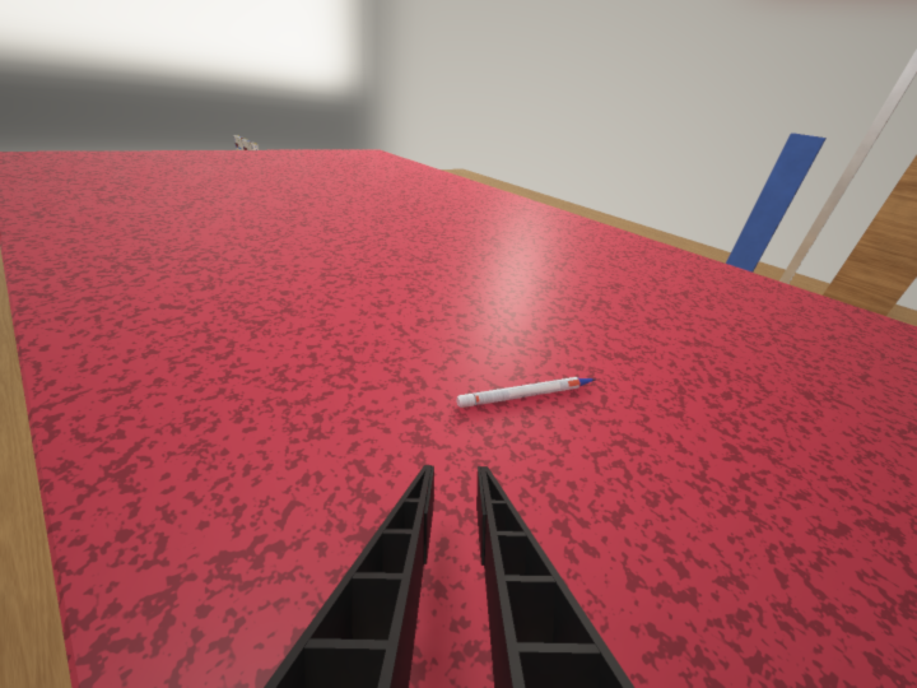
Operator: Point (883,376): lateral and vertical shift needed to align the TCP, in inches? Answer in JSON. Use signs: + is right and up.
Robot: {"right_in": 13.2, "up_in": 0.3}
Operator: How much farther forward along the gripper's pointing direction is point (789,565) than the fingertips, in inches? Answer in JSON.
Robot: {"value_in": 0.7}
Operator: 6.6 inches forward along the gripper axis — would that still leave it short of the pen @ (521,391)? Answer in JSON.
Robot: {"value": false}
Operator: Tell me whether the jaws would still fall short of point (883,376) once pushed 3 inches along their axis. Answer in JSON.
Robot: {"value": true}
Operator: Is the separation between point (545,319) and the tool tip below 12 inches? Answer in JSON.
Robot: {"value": true}
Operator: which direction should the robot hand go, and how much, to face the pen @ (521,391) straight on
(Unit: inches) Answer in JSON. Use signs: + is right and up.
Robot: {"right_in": 1.5, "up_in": 0.6}
